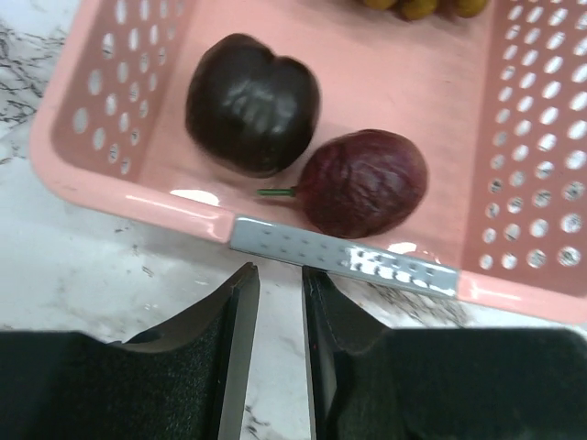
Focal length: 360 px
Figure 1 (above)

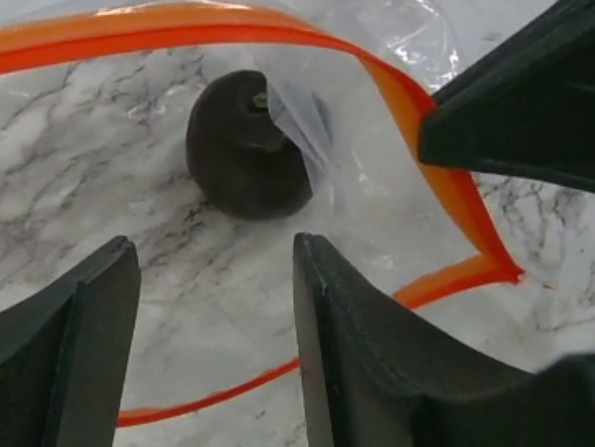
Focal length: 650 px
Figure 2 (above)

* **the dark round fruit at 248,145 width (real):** 4.4 cm
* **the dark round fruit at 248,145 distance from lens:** 26.2 cm
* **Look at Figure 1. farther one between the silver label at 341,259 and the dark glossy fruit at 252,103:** The dark glossy fruit
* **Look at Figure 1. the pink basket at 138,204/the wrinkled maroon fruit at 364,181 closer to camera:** The pink basket
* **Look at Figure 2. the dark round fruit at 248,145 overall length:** 6.4 cm
